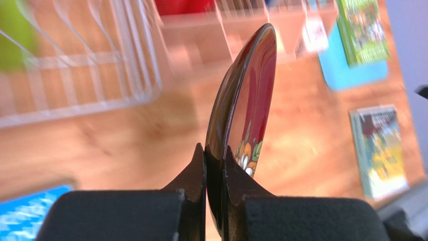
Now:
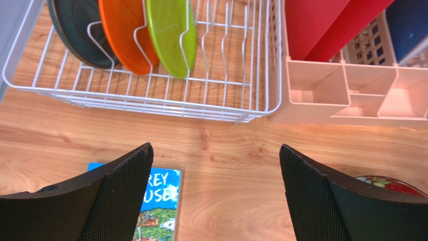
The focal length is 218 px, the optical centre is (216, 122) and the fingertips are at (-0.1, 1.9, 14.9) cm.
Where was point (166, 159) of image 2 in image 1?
[46, 175]
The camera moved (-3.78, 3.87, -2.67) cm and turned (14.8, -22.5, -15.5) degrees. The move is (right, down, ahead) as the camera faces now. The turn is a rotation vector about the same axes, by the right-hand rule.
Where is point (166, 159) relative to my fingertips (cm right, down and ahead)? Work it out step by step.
Match in image 1: (46, 175)
Lens distortion: small
With the camera's turn undone = (46, 175) rotated by (-14.8, 22.5, 15.5) degrees = (136, 190)
Shift in y = 190 - 159 = 31 px
Pixels from centre = 190 - 122 = 68 px
Depth = (focal length * move down - pixels from centre * move ahead) / shift = (218 * 3.87 - 68 * (-2.67)) / 31 = (843.66 - (-181.56)) / 31 = 1025.22 / 31 = 33.1 cm
Right of the camera = (x - centre x) * depth / focal length = (166 - 216) * 33.1 / 218 = -7.6 cm
Down from the camera = (y - centre y) * depth / focal length = (159 - 122) * 33.1 / 218 = 5.6 cm
From the fingertips = (right, down, depth) - fingertips = (-7.6, 5.6, 33.1) - (-0.1, 1.9, 14.9) = (-7.5, 3.7, 18.2) cm
Between the fingers? no
